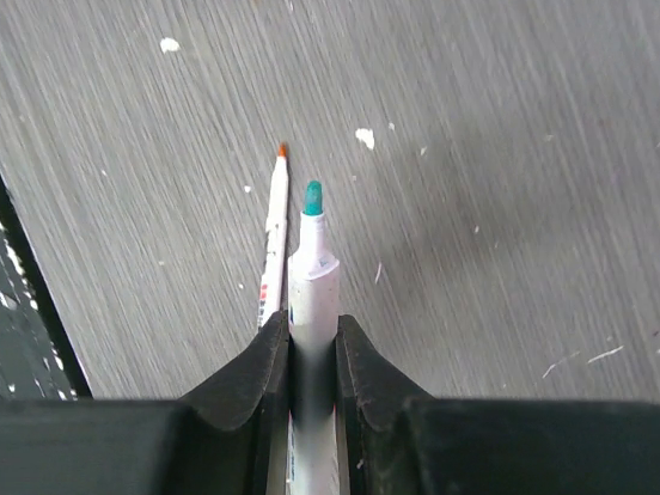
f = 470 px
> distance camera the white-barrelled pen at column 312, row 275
approximately 111 millimeters
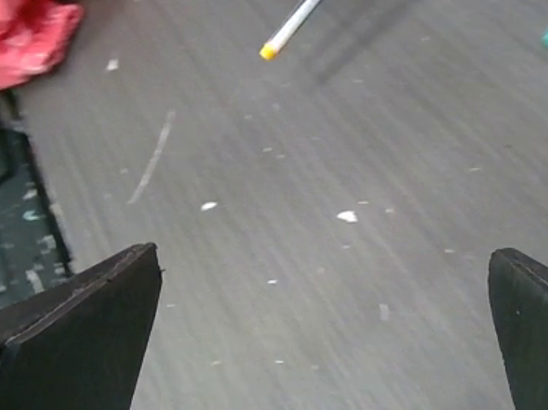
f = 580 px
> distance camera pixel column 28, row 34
approximately 552 millimeters
